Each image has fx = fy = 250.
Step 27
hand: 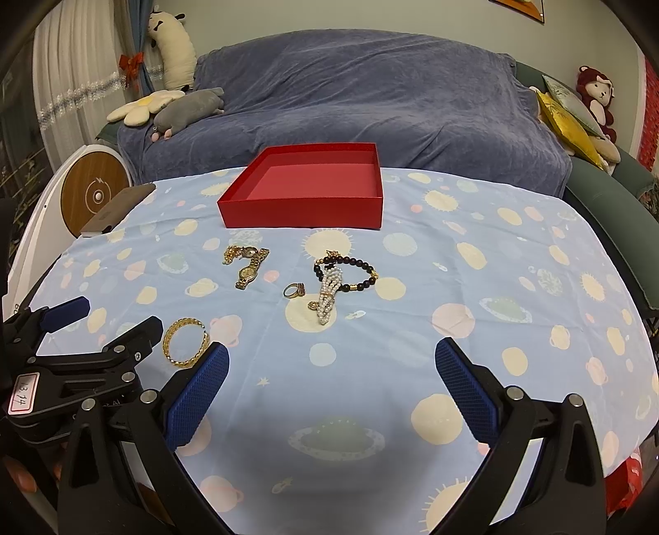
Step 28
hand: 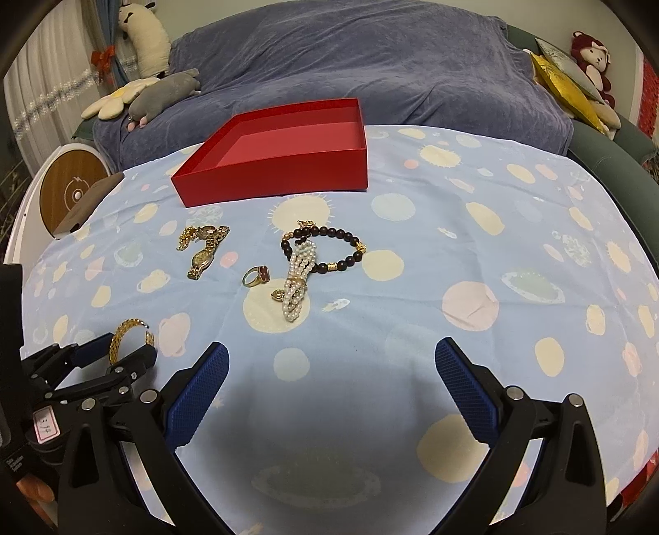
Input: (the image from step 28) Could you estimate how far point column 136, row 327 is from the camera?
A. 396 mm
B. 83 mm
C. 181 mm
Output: C. 181 mm
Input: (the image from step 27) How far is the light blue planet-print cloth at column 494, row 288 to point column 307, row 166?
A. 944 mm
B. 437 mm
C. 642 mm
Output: B. 437 mm
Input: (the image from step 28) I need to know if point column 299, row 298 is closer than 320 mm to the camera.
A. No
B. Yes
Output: B. Yes
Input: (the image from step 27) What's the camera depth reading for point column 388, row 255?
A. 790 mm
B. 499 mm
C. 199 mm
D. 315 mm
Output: D. 315 mm
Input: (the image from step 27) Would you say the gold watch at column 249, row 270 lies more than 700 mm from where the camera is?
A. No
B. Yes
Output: A. No
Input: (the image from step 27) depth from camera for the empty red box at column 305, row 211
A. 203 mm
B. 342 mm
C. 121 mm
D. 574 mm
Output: B. 342 mm
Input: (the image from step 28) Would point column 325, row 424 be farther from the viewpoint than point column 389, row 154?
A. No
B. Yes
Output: A. No
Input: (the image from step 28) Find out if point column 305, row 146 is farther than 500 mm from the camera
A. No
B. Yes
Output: A. No
